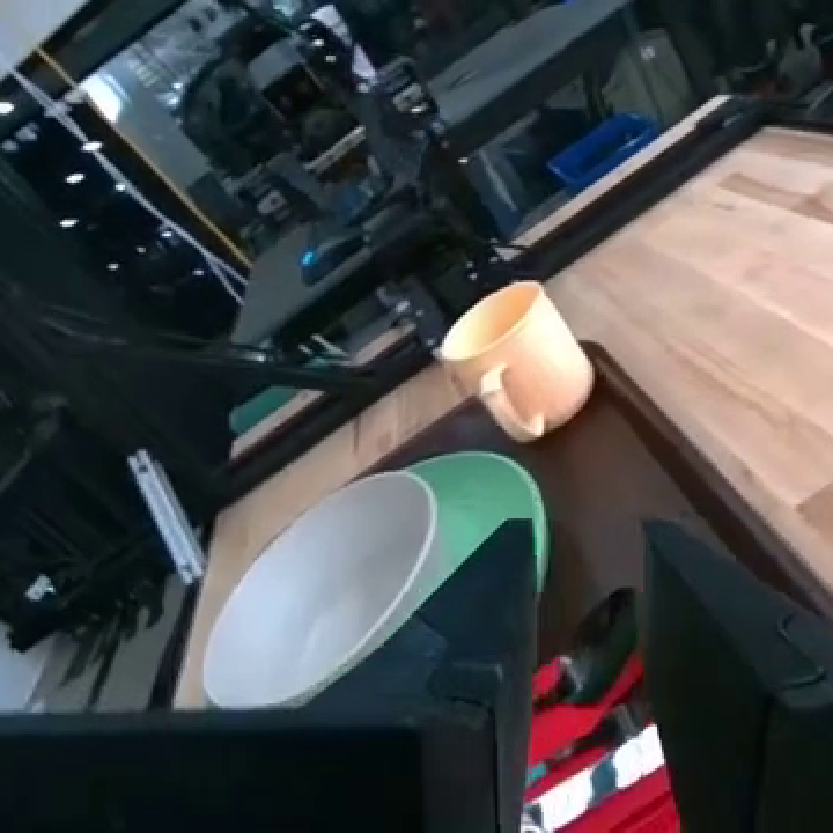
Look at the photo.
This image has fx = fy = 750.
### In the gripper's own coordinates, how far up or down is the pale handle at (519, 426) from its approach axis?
The gripper should go 5.1 inches down.

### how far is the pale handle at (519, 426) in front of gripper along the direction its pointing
About 14.9 inches, forward only.

